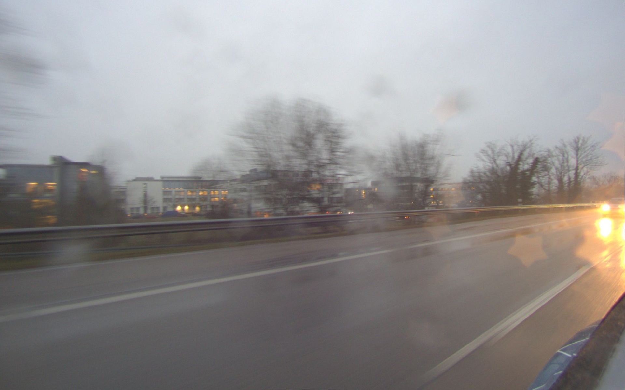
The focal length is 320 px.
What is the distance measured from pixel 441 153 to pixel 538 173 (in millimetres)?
25104

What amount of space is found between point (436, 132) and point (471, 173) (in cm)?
2532

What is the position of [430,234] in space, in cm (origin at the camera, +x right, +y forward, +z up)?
(463, 1228, -159)

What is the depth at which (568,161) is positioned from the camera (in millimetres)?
45092

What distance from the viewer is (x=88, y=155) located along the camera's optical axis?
93.4 ft

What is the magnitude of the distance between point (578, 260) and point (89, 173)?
31581mm

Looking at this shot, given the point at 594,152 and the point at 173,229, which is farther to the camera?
the point at 594,152

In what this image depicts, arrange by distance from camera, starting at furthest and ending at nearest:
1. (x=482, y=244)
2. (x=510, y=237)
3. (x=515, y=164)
(x=515, y=164)
(x=510, y=237)
(x=482, y=244)

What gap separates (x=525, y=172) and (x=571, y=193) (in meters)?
12.2

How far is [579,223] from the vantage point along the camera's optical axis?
1651cm

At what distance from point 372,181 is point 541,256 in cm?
2106

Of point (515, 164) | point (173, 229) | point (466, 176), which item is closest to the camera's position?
point (173, 229)

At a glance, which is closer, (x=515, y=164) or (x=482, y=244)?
(x=482, y=244)

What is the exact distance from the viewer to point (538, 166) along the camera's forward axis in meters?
40.0

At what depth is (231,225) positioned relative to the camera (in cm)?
1010

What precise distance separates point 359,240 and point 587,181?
56017 mm

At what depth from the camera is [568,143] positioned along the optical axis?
49932mm

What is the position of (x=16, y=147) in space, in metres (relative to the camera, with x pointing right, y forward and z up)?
(-8.18, 9.05, 1.19)

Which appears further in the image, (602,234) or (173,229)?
(602,234)

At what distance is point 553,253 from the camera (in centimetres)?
811

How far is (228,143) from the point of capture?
17062 mm

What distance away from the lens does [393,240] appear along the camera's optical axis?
10528 mm

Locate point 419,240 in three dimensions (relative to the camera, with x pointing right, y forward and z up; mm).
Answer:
(3590, 10461, -1529)
